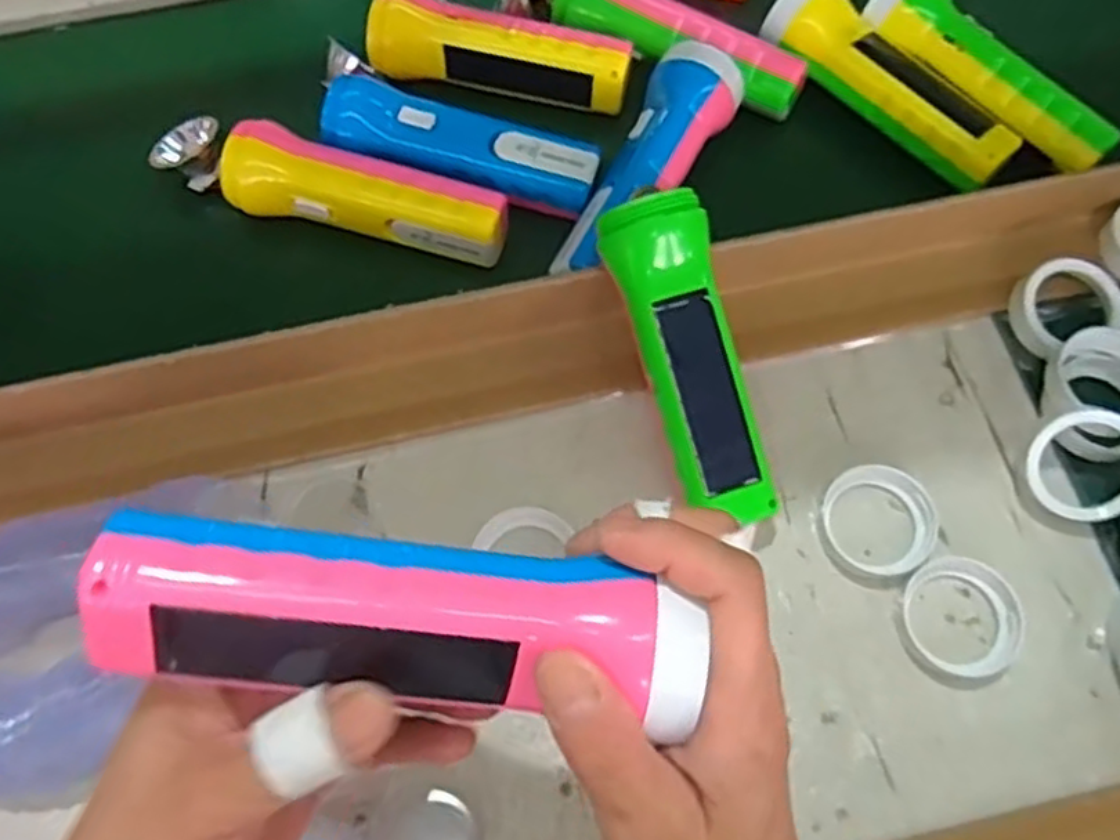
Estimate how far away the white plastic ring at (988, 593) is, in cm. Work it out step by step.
Edges: (961, 556), (961, 680)
Physical size ≈ 5.7 cm
Size in the image = 680 - 556 = 124 px
Focal length ≈ 860 px
Distance = focal length * physical size / size in the image = 860 * 5.7 / 124 = 39.5 cm
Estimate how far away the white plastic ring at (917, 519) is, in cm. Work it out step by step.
Edges: (819, 522), (939, 522)
Physical size ≈ 5.8 cm
Size in the image = 939 - 819 = 120 px
Distance = focal length * physical size / size in the image = 860 * 5.8 / 120 = 41.6 cm
